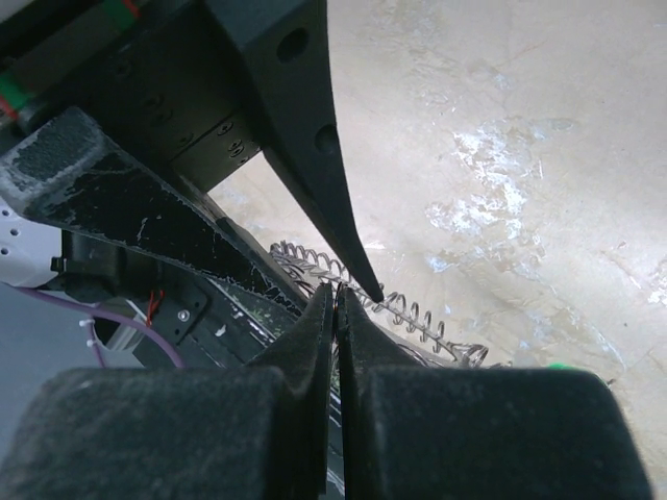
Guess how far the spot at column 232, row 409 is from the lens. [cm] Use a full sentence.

From where the picture was taken, the spot at column 232, row 409 is about 3.2 centimetres away.

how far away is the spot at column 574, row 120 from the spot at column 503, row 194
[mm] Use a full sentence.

A straight line from the spot at column 503, row 194 to the spot at column 574, row 120 would be 103 millimetres long.

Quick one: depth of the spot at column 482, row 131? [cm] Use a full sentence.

The spot at column 482, row 131 sits 43.7 centimetres from the camera.

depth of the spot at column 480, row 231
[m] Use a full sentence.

The distance from the camera to the spot at column 480, row 231 is 0.416 metres.

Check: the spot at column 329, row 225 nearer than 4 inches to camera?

no

